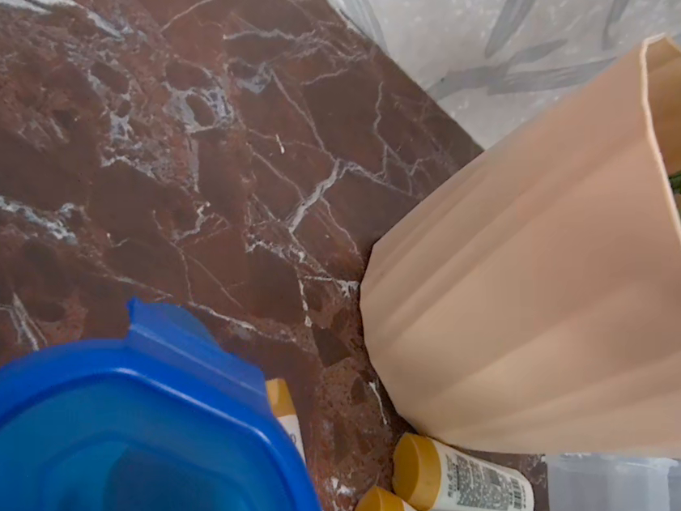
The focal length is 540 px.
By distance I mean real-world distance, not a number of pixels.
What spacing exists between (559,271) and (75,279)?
8.51 inches

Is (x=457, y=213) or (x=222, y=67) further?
(x=222, y=67)

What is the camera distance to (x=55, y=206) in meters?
0.243

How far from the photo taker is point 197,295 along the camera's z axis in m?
0.281

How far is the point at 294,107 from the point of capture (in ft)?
1.280

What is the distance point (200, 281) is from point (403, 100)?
281 millimetres

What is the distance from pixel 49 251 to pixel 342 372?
0.183 m

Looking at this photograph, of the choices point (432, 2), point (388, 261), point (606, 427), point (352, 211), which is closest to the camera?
point (606, 427)

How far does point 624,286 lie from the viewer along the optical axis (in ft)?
0.766

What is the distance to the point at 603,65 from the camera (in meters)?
0.543

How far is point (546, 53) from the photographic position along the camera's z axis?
537mm

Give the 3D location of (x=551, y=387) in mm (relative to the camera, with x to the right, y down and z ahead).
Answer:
(97, 60, 267)

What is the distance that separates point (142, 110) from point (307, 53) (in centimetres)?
16.2

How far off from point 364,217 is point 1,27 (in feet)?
0.805

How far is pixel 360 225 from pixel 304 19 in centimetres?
15.5

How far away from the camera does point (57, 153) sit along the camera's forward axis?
253mm

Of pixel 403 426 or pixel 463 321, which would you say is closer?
pixel 463 321

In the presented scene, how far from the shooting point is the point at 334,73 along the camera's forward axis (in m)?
0.437

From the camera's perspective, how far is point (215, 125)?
331mm

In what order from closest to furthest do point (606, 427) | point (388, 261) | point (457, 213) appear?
point (606, 427) → point (457, 213) → point (388, 261)

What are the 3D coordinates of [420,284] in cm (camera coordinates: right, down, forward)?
(4.3, 1.7, 31.6)

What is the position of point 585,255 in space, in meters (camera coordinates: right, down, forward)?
(0.100, 0.002, 0.244)

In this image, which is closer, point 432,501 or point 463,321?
point 463,321
